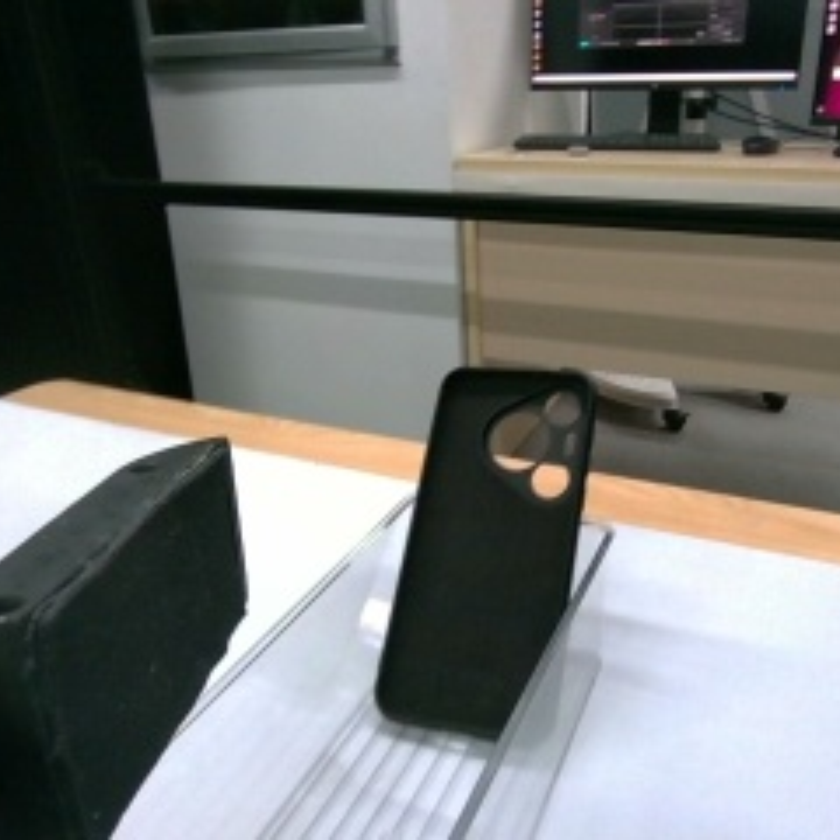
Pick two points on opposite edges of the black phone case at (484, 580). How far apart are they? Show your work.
Real size ≈ 16.3 cm
Opposite edges: (452, 729), (530, 374)
Size in the image = √((530 − 452)² + (729 − 374)²) = 363 px
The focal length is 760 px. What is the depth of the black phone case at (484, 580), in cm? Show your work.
Distance = focal length × real size ÷ size in the image = 760 × 16.3 ÷ 363 = 34.1 cm
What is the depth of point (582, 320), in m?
1.56
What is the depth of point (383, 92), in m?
1.49
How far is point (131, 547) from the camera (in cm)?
7.1
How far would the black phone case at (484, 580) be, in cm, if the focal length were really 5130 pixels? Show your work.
Distance = focal length × real size ÷ size in the image = 5130 × 16.3 ÷ 363 = 230.4 cm
